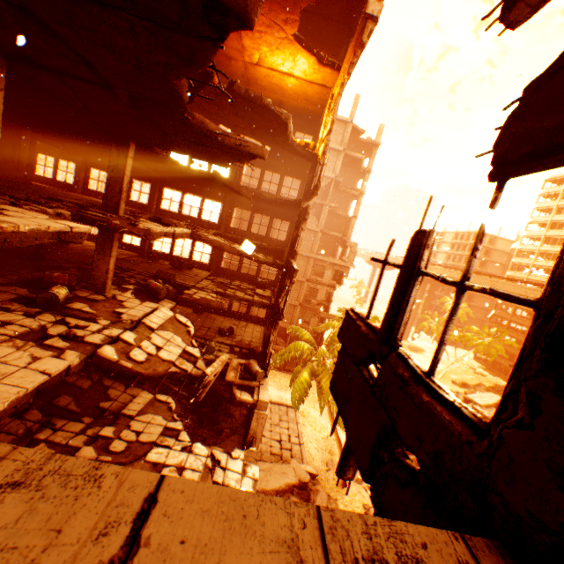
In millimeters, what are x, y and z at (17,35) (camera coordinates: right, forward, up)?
(-3965, 4223, 3688)

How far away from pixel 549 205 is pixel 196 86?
76652 millimetres

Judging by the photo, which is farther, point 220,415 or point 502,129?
point 220,415

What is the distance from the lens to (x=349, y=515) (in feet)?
3.31

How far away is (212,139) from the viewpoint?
22.7ft

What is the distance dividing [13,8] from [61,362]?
19.4ft

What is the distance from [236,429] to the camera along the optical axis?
46.3 feet

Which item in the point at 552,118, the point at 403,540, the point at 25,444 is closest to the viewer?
the point at 403,540

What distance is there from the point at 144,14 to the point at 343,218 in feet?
128

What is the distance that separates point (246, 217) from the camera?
3312 cm

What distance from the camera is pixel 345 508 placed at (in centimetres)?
1895

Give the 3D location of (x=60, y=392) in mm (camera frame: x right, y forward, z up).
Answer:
(-7767, 9883, -3876)

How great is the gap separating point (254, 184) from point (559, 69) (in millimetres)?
32616

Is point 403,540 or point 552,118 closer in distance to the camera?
point 403,540

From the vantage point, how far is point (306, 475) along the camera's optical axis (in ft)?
63.7

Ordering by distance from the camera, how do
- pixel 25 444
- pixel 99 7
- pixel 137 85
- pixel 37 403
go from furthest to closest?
pixel 37 403
pixel 25 444
pixel 137 85
pixel 99 7

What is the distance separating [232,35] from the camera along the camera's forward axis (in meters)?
12.3

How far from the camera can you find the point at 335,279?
39.0m

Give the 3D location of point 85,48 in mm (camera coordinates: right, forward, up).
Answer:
(-2761, 3971, 3282)

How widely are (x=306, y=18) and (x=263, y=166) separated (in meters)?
7.94

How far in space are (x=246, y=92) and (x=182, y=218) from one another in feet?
37.6

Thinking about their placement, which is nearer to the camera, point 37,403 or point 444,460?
point 444,460

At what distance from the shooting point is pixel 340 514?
1.00 meters
